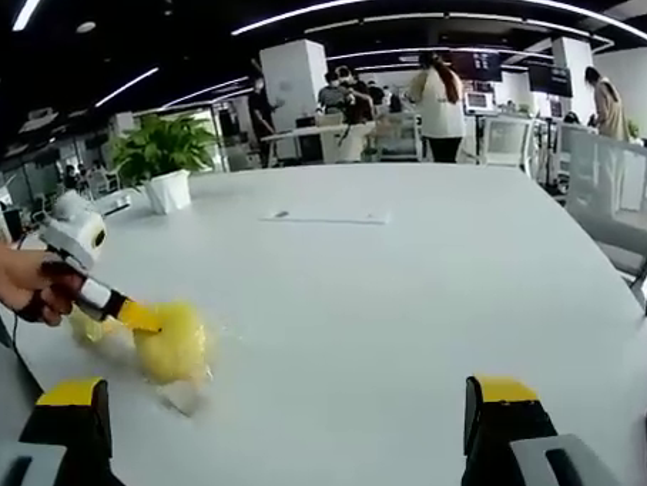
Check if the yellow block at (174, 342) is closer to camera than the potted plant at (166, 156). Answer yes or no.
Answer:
yes
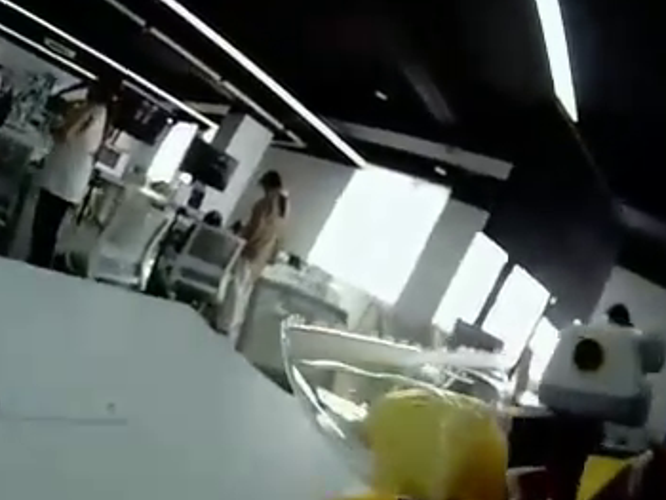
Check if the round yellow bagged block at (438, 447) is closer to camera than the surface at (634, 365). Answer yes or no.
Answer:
yes
